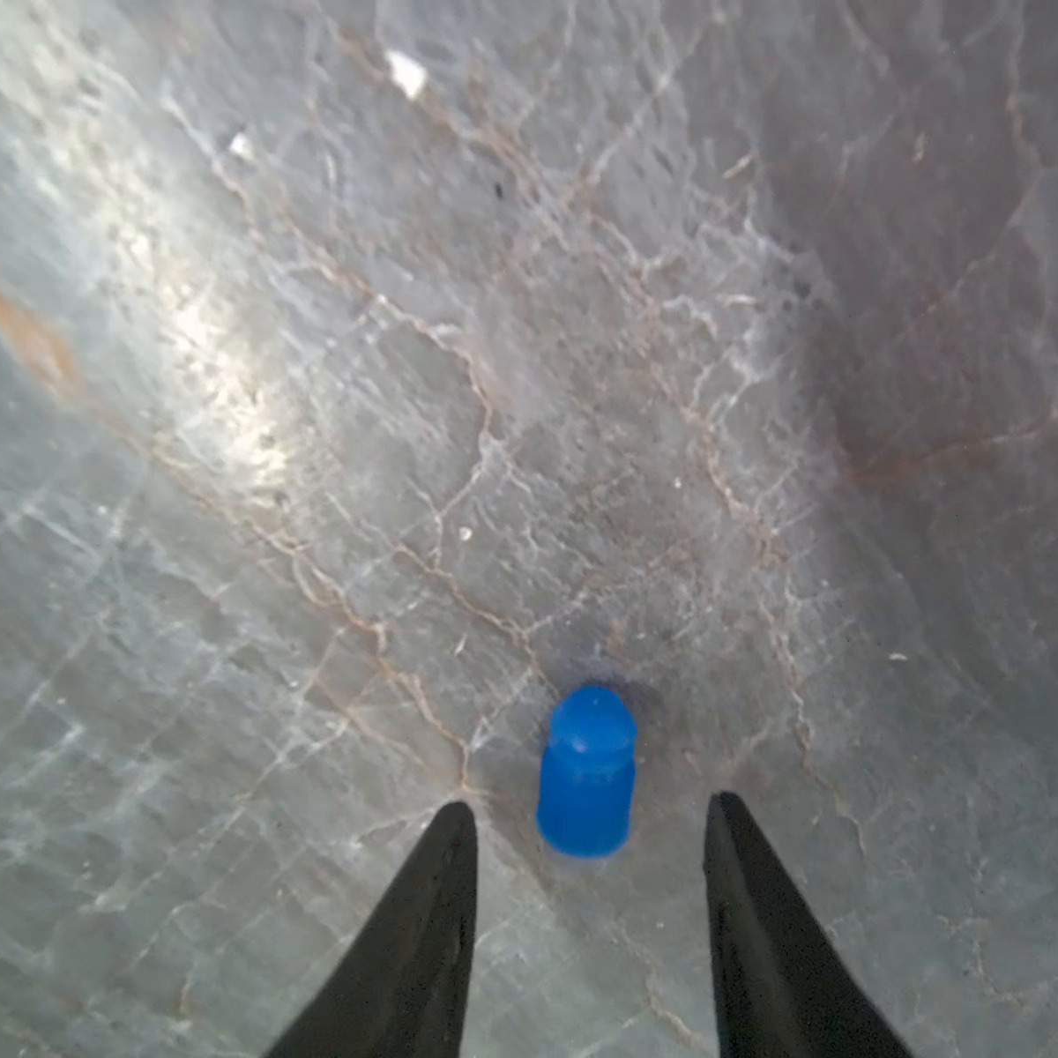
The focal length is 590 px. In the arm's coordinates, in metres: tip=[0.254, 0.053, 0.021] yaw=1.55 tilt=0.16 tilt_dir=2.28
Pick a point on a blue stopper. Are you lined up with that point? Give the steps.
Blue stopper: pixel (580, 802)
Going straight down, the gripper lands at: (586, 850)
Gap right in the image ≈ -0.001 m
Gap up in the image ≈ 0.008 m
Image right, in the arm's axes = (cos(yaw), sin(yaw)) = (cos(1.55), sin(1.55)) = (0.021, 1.000)
Image up, in the arm's axes = (-sin(yaw), cos(yaw)) = (-1.000, 0.021)
Move = gap right · image right + gap up · image up = -0.001 · (0.021, 1.000) + 0.008 · (-1.000, 0.021) = (-0.008, -0.001) m
Target = tip + move = (0.254, 0.053) + (-0.008, -0.001) = (0.246, 0.052) m
Length of the move = √((-0.008)² + (-0.001)²) = 0.008 m
Lined up (within 0.02 m)? 0.008 < 0.02, so yes
